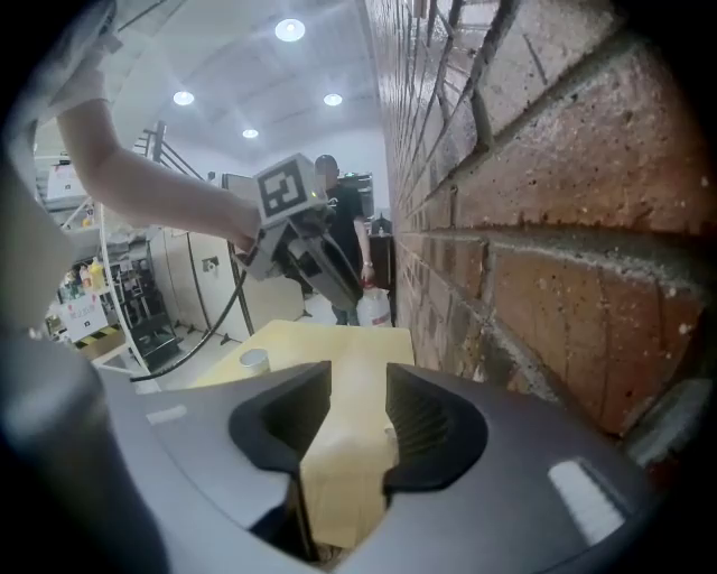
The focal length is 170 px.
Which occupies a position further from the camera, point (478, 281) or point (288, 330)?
point (288, 330)

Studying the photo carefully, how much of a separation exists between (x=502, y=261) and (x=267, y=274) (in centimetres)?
24.1

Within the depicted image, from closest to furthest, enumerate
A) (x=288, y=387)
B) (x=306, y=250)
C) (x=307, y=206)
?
(x=288, y=387) → (x=307, y=206) → (x=306, y=250)

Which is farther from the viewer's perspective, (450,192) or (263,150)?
(263,150)

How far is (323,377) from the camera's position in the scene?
97mm

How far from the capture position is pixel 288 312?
2.127 m

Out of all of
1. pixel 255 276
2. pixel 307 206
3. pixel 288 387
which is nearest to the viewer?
pixel 288 387

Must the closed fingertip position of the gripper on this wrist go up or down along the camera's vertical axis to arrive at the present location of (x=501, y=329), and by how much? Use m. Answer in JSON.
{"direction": "up", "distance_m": 0.020}

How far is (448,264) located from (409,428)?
18.1cm

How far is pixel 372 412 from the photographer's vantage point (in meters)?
0.302

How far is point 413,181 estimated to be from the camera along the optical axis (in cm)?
38.9

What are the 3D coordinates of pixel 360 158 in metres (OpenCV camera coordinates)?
(0.067, -3.754, 4.636)

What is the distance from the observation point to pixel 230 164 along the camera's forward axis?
378.2 centimetres

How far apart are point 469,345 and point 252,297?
6.350 feet

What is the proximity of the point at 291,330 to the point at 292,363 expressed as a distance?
209 mm

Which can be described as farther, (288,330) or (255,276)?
(288,330)

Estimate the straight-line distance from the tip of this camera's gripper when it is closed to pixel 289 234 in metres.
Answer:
0.139

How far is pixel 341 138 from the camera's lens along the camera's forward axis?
4430mm

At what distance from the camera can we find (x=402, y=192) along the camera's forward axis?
27.54 inches

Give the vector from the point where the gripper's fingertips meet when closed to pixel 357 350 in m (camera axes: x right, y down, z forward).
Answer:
(0.007, 0.176, 0.408)

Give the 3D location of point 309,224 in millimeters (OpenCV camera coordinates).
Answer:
(-56, -63, 187)

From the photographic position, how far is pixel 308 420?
0.079 m

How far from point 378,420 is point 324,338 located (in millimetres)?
357

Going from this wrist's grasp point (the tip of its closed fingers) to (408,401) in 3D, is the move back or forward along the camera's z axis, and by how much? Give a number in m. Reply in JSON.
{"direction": "back", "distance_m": 0.034}

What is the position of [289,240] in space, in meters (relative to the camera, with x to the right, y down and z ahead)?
(-0.076, -0.043, 0.178)

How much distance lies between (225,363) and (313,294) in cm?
293.0

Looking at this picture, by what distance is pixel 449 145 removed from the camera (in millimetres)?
141
